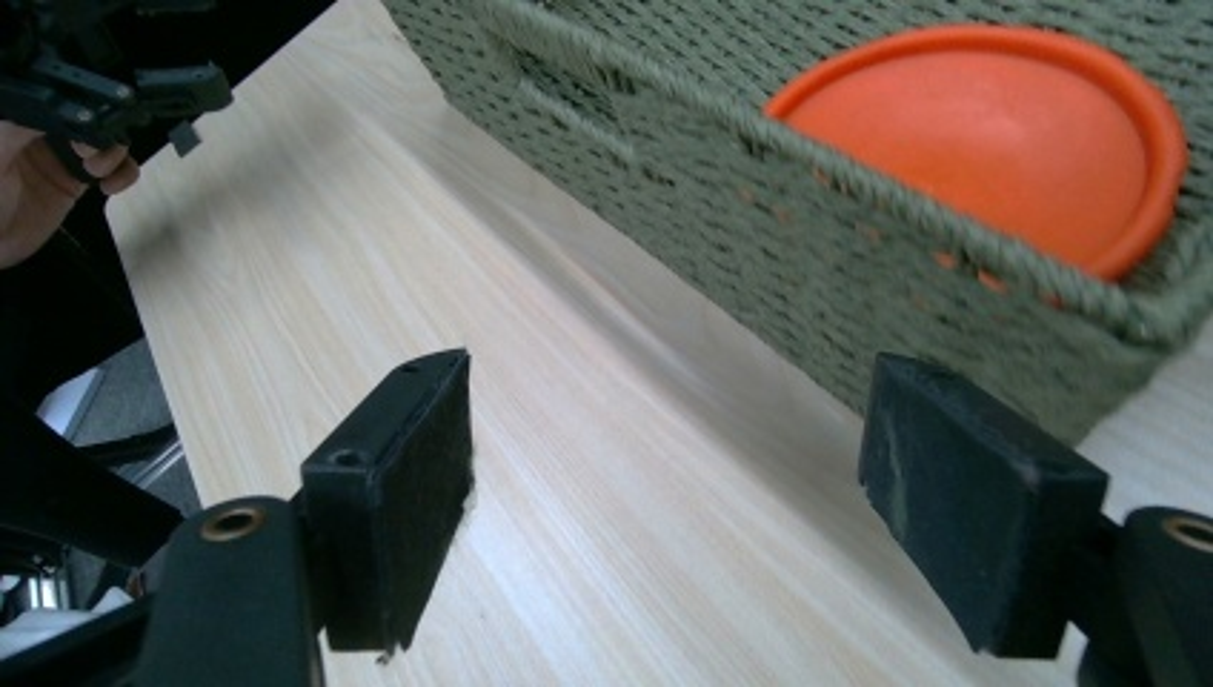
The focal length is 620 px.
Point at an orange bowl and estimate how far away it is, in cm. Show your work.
Location: (985, 135)
Edge pixels: (862, 46), (1174, 202)
Size in pixels = sqrt((1174 - 862)^2 + (202 - 46)^2) = 349 px
Real size: about 13.2 cm
Depth = focal length * real size / size in pixels = 620 * 13.2 / 349 = 23.4 cm
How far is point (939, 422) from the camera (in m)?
0.081
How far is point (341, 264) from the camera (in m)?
0.370
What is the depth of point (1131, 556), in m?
0.061
